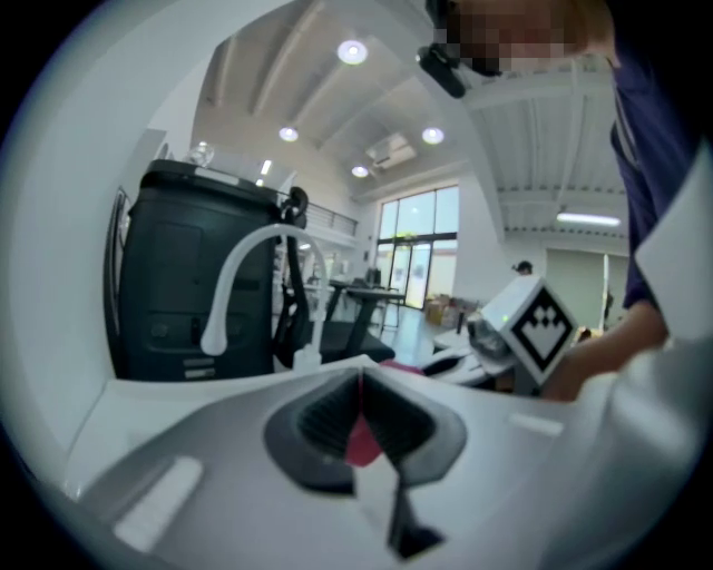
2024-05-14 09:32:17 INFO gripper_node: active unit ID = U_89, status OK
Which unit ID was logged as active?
U_89
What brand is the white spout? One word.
Unknown
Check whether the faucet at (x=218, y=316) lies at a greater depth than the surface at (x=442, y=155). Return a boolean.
false
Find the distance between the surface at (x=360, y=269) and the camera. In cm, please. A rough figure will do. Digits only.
639
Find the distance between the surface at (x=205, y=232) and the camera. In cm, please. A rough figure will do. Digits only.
37
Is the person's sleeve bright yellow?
No, the sleeve is dark blue.
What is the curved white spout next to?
a large dark bin-like container
